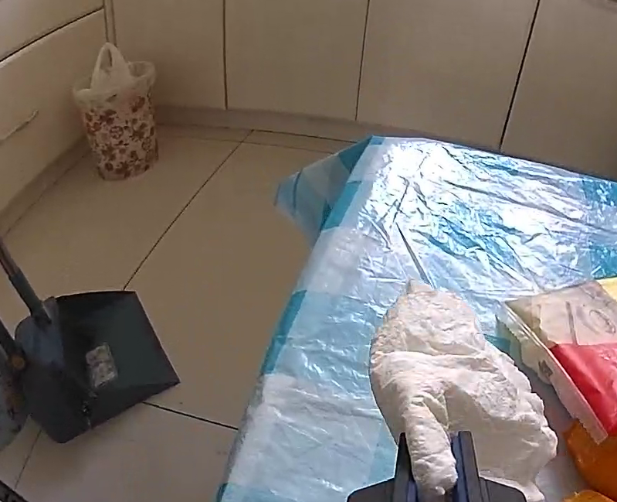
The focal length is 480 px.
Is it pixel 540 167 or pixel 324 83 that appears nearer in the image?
pixel 540 167

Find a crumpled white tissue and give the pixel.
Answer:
(462, 383)

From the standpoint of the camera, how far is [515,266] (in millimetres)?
274

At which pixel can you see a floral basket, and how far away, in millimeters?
(119,120), 1084 millimeters

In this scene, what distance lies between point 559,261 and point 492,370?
187 millimetres

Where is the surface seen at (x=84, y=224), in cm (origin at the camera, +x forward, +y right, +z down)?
(106.6, -54.7, -8.1)

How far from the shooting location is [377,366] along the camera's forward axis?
5.04 inches

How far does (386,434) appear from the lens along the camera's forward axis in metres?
0.191

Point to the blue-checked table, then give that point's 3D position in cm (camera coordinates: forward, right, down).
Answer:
(509,244), at (29.1, 12.9, -0.7)

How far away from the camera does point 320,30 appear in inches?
42.40

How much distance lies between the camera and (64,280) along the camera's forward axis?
0.928 metres

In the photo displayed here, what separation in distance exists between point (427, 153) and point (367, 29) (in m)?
0.803

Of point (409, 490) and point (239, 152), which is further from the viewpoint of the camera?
point (239, 152)

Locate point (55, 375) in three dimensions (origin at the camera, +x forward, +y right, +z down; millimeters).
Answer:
(593, -368, 153)

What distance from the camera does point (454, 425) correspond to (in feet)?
0.378

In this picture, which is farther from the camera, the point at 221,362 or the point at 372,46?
the point at 372,46

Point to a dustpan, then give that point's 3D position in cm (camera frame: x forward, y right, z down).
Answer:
(100, 360), at (74.4, -36.4, 16.6)

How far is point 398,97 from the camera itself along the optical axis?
1.127 m

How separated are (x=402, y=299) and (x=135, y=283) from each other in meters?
0.852

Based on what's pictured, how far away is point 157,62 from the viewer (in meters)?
1.239

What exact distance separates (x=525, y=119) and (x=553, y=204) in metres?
0.832
